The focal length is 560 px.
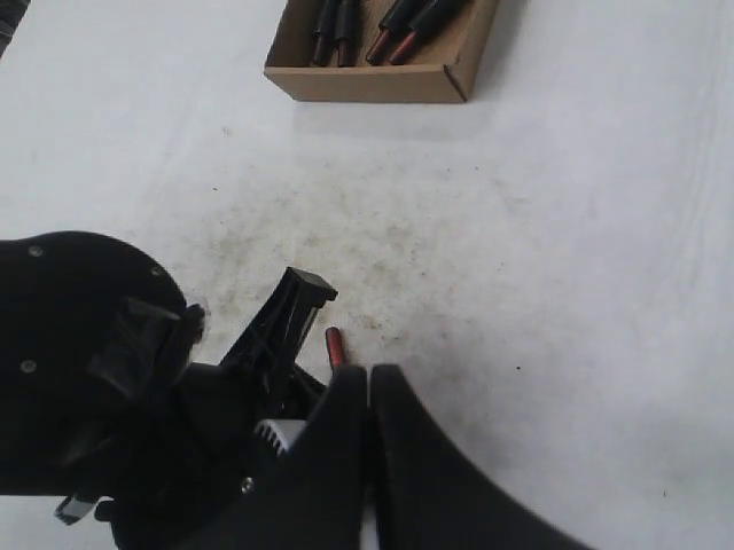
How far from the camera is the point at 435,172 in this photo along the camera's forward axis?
0.367 metres

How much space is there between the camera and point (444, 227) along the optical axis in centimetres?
34.9

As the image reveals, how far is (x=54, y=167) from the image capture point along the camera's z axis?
1.895ft

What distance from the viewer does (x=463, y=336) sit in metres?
0.319

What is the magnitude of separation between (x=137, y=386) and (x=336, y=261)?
20.1 cm

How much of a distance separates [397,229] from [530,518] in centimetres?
30.2

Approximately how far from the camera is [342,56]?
42.8 centimetres

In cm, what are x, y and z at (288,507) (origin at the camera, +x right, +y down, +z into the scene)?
(-1.0, 3.1, 6.8)

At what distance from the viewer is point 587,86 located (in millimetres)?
338

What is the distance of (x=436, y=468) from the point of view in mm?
78

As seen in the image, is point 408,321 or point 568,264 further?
point 408,321

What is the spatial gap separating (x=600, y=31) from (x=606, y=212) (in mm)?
121

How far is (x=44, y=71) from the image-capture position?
664mm

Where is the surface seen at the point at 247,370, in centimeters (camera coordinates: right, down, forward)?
(-5.5, 5.5, 25.3)

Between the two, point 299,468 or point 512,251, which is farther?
point 512,251

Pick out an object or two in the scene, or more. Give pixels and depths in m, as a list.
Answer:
- cardboard box [361,84]: 0.388 m

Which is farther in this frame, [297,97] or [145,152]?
[145,152]

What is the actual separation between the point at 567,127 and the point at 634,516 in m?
0.208
